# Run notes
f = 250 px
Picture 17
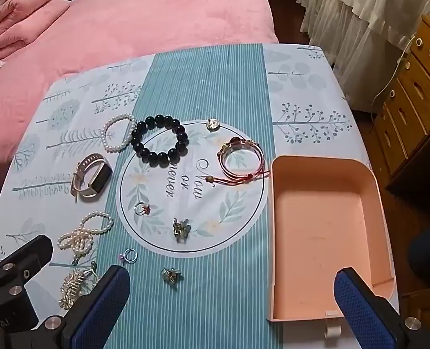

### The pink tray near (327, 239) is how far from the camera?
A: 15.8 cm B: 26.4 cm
B

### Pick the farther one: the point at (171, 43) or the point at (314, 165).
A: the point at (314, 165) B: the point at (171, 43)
B

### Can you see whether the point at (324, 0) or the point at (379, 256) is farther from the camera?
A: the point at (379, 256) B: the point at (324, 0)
B

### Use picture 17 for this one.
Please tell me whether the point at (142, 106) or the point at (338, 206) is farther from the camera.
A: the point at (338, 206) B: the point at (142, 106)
B

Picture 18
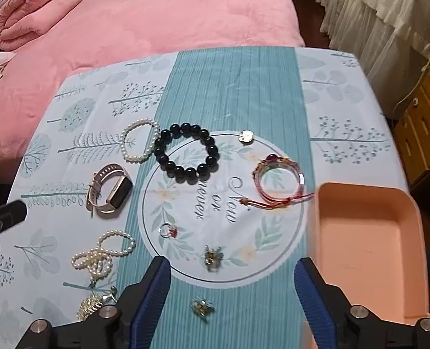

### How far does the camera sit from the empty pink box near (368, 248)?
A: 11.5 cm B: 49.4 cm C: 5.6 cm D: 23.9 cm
D

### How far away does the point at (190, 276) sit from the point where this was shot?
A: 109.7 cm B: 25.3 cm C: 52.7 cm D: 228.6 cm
B

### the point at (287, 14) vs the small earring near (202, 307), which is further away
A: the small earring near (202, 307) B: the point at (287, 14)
B

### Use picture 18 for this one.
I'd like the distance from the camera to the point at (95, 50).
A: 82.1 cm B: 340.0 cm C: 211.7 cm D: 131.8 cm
A

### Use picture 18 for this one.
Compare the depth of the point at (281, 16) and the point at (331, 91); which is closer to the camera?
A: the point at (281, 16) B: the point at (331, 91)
B

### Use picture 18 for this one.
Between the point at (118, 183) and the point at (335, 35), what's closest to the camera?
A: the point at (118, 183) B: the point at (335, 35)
A

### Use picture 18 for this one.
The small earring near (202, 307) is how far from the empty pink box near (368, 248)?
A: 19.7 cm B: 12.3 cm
A

